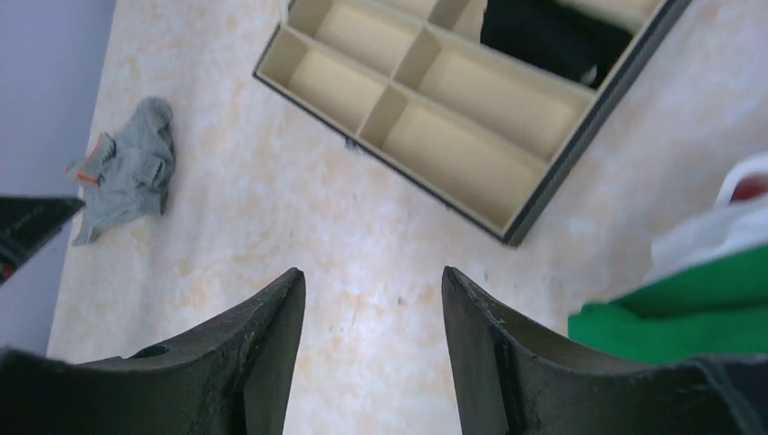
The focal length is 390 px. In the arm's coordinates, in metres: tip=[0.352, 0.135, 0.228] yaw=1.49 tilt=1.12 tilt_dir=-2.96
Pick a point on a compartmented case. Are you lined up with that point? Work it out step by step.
Compartmented case: at (453, 109)
Going straight down, the gripper lands at: (495, 285)
Offset right in the picture ≈ -0.029 m
Offset up in the picture ≈ 0.163 m
Picture right, in the arm's axes = (cos(yaw), sin(yaw)) = (cos(1.49), sin(1.49)) = (0.081, 0.997)
Picture up, in the arm's axes = (-sin(yaw), cos(yaw)) = (-0.997, 0.081)
Move = offset right × picture right + offset up × picture up = -0.029 × (0.081, 0.997) + 0.163 × (-0.997, 0.081) = (-0.165, -0.016) m
Goal = tip + move = (0.352, 0.135) + (-0.165, -0.016) = (0.187, 0.119) m
Length of the move = √((-0.165)² + (-0.016)²) = 0.166 m
Lined up (within 0.02 m)? 0.166 ≥ 0.02, so no
